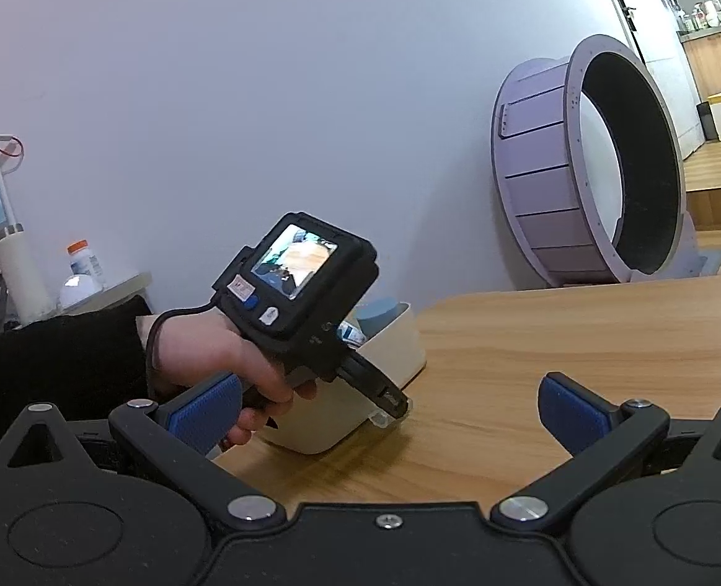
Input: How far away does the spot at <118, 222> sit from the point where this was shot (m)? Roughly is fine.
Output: 0.90 m
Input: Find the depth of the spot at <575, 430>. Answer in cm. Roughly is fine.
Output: 11 cm
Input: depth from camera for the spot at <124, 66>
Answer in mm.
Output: 869 mm
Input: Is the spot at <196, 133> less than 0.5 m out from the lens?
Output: No
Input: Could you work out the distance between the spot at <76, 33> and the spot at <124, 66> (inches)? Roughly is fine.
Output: 6 in
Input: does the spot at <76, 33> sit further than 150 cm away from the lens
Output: No
